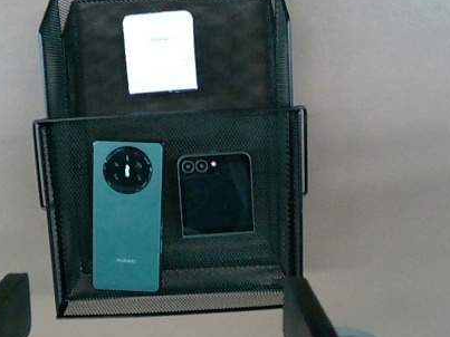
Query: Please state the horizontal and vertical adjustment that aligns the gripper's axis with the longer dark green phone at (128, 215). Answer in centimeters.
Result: Left: 4.7 centimeters, down: 5.6 centimeters.
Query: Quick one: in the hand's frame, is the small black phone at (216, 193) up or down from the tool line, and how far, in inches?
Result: Down: 1.3 inches.
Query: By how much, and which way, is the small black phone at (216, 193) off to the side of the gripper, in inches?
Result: Right: 1.6 inches.
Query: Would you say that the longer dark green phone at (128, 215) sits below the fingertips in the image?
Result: No.
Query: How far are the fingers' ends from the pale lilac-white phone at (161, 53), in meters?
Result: 0.405 meters.
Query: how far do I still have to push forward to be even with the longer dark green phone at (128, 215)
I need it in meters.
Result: 0.263 meters.
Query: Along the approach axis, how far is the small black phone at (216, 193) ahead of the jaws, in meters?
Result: 0.259 meters.
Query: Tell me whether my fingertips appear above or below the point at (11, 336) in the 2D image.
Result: Above.
